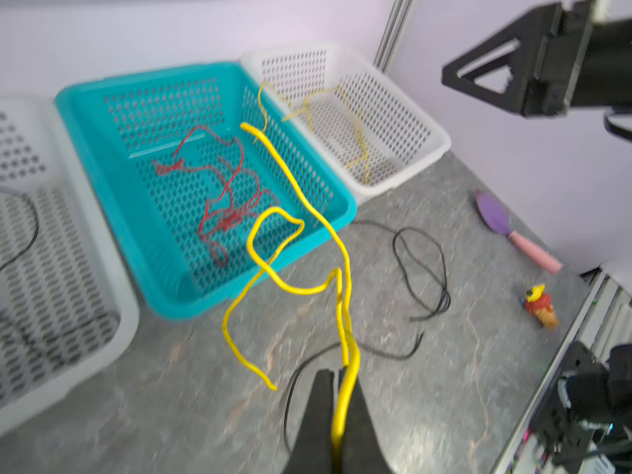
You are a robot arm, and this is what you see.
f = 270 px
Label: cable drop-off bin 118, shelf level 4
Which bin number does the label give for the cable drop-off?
The label gives bin number 118.

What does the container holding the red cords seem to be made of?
It seems to be made of plastic.

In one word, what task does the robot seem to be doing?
Sorting

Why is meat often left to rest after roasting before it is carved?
Resting helps the meat keep more of its juices when it is cut.

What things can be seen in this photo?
There are perforated baskets, yellow, red and black cords, black gripper parts, a purple and pink utensil, and a small red and yellow figure on a grey surface.

depth from camera for the teal perforated plastic basket at x=142, y=77
15.9 in

Now determine: the surface at x=391, y=345 or the surface at x=435, y=18, which is farther from the camera?
The surface at x=435, y=18

